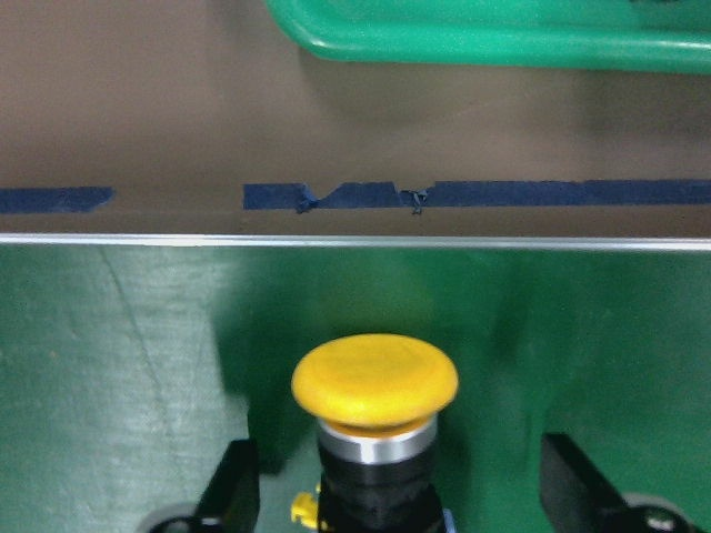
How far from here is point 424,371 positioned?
11.9 cm

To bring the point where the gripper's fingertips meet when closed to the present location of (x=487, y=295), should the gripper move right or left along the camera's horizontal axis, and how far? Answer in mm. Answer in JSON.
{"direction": "right", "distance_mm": 23}

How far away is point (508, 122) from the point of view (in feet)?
0.653

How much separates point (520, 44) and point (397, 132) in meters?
0.053

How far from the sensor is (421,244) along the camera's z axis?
0.137m

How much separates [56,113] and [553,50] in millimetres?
183

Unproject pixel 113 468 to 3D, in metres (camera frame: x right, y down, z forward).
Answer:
(-0.069, 0.057, 0.145)

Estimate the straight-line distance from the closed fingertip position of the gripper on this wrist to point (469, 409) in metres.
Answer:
0.031

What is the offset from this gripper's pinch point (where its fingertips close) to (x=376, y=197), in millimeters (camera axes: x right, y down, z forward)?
(-5, -85, 43)

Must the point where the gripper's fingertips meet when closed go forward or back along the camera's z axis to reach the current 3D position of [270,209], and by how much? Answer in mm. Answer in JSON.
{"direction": "forward", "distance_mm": 43}

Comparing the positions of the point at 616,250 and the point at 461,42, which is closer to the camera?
the point at 616,250

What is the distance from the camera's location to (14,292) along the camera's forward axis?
0.137 meters

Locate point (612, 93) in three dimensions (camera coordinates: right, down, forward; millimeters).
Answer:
(98, -66, 198)

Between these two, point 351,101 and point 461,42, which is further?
point 351,101

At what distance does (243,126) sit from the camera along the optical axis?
7.82 inches

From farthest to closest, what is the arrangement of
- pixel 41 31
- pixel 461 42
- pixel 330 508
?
pixel 41 31 > pixel 461 42 > pixel 330 508

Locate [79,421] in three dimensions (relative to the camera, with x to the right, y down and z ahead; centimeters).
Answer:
(-7.7, 4.3, 14.3)

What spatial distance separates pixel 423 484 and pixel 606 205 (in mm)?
140

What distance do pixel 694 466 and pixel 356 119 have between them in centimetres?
15.9

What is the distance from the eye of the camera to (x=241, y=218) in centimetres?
20.4

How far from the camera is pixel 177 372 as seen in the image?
0.142 meters

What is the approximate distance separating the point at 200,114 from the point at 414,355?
0.430 ft

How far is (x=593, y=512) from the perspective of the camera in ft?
0.343

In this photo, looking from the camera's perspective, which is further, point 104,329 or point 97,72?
point 97,72

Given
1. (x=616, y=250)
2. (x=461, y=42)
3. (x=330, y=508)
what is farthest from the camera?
(x=461, y=42)

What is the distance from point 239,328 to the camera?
0.140 m

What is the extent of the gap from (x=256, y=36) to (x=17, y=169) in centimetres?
10.7
